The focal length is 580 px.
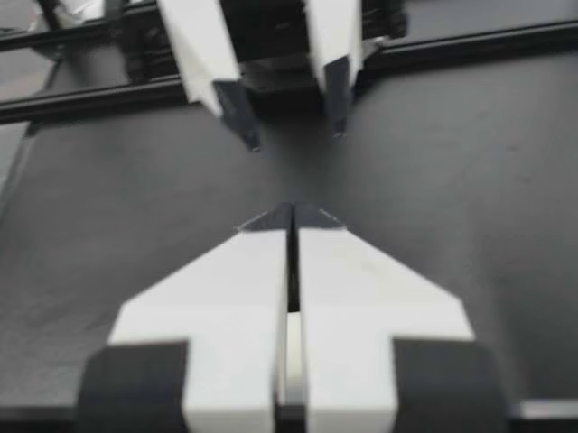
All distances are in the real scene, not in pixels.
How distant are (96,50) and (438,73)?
0.449 meters

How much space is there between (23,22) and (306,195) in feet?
1.850

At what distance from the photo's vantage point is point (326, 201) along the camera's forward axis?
0.524m

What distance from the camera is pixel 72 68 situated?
2.449 ft

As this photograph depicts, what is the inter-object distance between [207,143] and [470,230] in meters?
0.281

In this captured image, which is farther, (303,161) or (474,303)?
(303,161)

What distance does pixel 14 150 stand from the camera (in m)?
0.639

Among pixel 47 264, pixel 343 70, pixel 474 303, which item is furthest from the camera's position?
pixel 47 264

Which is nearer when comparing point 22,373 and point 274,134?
point 22,373

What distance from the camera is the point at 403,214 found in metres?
0.502

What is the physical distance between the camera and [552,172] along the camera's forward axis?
515 mm

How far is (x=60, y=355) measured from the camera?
0.445 metres

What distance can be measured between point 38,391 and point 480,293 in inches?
13.35

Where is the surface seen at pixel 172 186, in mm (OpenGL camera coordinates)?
(-112, 38, -565)

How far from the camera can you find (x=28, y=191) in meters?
0.587

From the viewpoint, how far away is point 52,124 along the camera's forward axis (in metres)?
0.664

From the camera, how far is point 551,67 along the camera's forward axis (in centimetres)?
62.3

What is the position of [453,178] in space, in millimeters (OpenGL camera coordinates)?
(153, 43, -524)

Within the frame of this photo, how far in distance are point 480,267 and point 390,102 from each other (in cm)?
23.2

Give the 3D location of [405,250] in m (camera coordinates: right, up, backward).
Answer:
(0.098, -0.021, -0.474)

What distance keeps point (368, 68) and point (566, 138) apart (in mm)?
224

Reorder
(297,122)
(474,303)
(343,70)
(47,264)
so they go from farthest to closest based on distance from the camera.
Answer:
(297,122)
(47,264)
(474,303)
(343,70)
